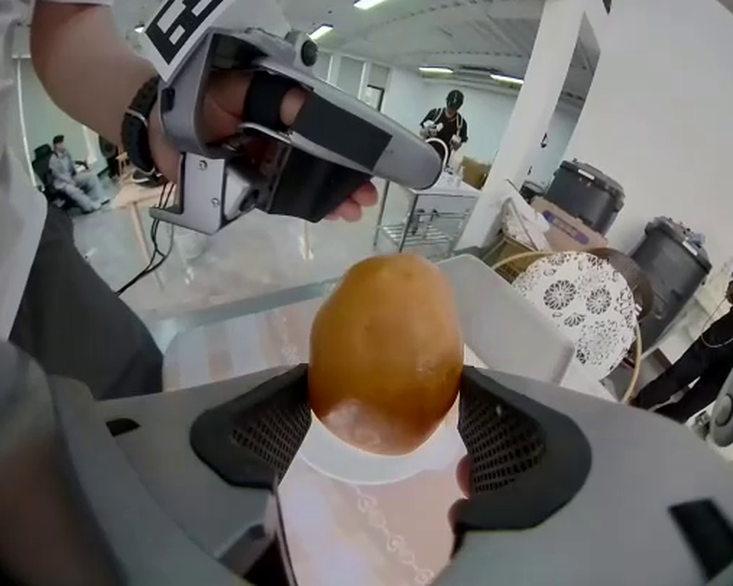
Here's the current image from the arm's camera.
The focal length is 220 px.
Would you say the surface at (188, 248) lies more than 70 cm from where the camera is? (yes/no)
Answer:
Yes
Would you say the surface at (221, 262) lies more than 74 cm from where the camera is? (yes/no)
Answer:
Yes
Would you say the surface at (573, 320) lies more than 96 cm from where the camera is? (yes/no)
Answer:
No
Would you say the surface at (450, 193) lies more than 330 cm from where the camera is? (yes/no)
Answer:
No
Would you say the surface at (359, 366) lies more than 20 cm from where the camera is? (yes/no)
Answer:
No
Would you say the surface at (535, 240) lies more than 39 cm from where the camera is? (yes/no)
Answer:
Yes
